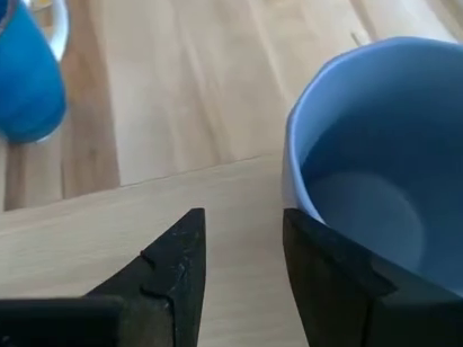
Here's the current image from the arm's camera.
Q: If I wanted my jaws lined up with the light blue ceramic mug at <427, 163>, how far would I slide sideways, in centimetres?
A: 8.0cm right
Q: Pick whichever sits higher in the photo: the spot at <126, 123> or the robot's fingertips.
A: The spot at <126, 123>
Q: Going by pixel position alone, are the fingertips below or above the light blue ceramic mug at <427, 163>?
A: Below
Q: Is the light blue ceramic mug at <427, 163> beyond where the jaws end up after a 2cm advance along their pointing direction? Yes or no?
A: Yes
